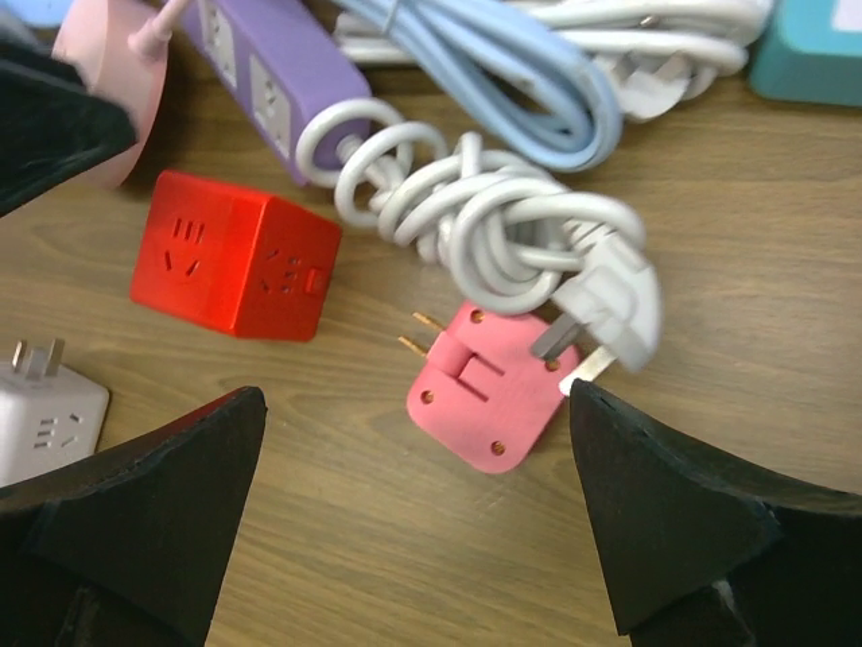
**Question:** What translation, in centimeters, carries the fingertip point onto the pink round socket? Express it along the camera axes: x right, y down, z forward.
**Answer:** [-14.1, -13.6, 9.4]

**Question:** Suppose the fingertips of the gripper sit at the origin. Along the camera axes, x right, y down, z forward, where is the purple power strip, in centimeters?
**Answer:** [-6.2, -13.6, 6.8]

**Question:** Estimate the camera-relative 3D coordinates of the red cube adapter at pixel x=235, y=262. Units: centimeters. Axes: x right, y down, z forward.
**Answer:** [-7.7, -2.5, 20.7]

